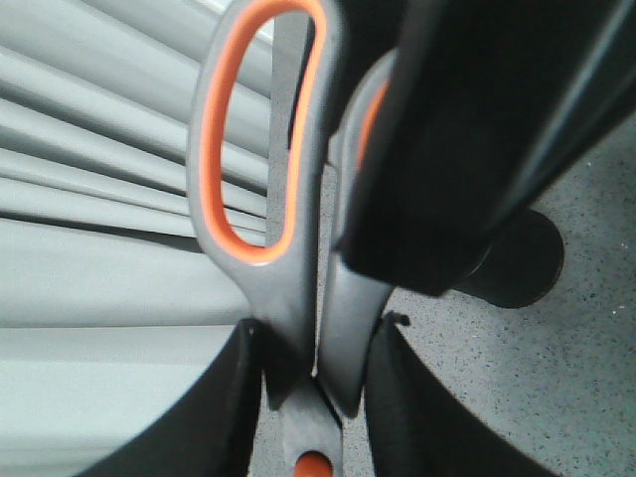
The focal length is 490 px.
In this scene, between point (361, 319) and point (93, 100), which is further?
point (93, 100)

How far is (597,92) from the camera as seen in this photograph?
71 mm

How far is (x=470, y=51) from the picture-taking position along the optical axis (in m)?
0.07

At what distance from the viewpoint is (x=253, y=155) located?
0.76m

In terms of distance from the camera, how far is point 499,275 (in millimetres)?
356

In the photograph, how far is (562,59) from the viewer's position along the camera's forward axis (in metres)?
0.07

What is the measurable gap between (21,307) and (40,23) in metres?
0.34

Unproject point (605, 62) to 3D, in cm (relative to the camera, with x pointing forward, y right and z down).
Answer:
(6.9, 4.0, -2.2)

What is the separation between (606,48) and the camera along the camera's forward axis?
68mm

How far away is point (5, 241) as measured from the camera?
1.621 feet

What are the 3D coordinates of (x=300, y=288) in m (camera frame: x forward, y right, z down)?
(0.115, -0.004, 0.016)

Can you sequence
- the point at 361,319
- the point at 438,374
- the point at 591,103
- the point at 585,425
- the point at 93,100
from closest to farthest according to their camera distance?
the point at 591,103, the point at 361,319, the point at 585,425, the point at 438,374, the point at 93,100

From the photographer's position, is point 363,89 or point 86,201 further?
point 86,201

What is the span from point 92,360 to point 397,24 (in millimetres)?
470

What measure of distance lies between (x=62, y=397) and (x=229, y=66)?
450 millimetres

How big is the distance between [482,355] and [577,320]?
3.09 inches

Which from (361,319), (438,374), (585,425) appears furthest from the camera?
(438,374)

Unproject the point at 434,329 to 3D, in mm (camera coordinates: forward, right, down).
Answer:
(435, 103, 98)

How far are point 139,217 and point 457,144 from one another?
0.56 m

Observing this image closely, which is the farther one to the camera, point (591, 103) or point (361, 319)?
point (361, 319)

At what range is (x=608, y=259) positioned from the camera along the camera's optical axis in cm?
34.4

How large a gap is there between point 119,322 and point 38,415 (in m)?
0.13

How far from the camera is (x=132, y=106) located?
0.63 meters
